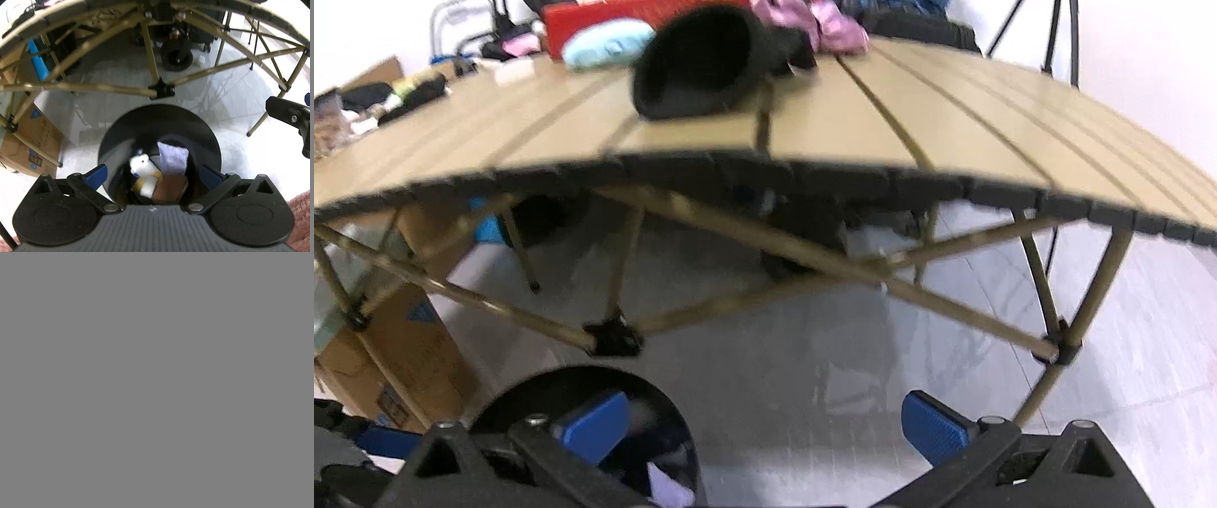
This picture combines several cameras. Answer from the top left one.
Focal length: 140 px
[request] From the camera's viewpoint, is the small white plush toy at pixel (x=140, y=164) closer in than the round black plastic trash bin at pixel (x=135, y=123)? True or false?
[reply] False
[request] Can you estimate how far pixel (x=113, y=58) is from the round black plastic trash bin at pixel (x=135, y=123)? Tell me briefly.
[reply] Roughly 736 millimetres in a straight line.
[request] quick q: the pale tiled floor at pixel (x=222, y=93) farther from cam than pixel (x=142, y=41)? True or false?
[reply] False
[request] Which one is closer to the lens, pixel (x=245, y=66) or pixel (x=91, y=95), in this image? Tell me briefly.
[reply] Pixel (x=91, y=95) sits closer.
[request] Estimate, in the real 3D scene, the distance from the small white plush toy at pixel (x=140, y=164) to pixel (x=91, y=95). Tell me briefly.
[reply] About 499 millimetres.
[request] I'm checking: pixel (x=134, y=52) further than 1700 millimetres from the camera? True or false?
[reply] False
